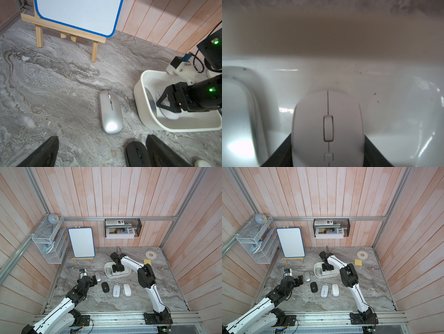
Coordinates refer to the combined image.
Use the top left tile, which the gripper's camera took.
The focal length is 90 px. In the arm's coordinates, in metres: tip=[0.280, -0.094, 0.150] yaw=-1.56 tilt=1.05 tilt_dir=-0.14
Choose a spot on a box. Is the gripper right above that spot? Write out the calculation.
Box: at (143, 110)
Where the gripper would land: (87, 143)
Gap right in the picture ~ 0.135 m
Gap up in the picture ~ 0.071 m
Picture right, in the arm's axes = (cos(yaw), sin(yaw)) = (cos(-1.56), sin(-1.56)) = (0.011, -1.000)
Picture up, in the arm's axes = (-sin(yaw), cos(yaw)) = (1.000, 0.011)
Move = gap right * picture right + gap up * picture up = 0.135 * (0.011, -1.000) + 0.071 * (1.000, 0.011) = (0.072, -0.134) m
Goal = tip + move = (0.280, -0.094) + (0.072, -0.134) = (0.352, -0.228) m
Distance to move = sqrt(0.072**2 + (-0.134)**2) = 0.152 m
Lined up (within 0.02 m)? 0.152 >= 0.02, so no
